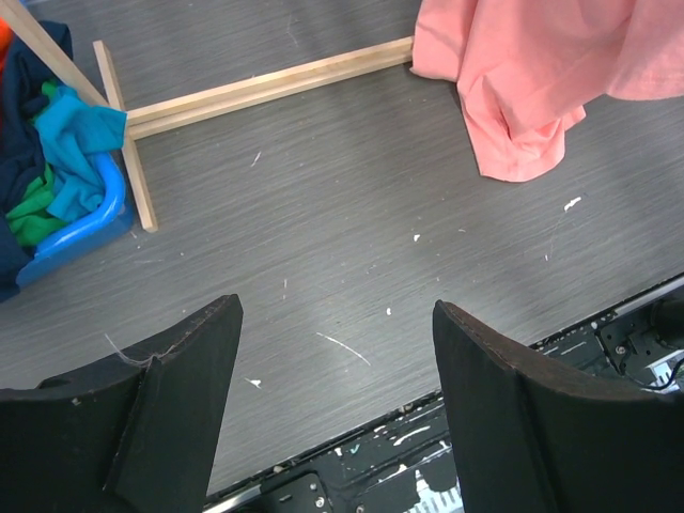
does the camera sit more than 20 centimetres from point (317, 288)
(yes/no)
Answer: yes
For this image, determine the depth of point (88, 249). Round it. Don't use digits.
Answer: fifty-one centimetres
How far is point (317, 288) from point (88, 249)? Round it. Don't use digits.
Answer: twenty-nine centimetres
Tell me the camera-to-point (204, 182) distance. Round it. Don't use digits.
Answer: fifty-six centimetres
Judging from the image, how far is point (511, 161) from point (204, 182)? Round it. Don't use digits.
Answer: forty-three centimetres
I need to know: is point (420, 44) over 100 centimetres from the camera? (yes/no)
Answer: no
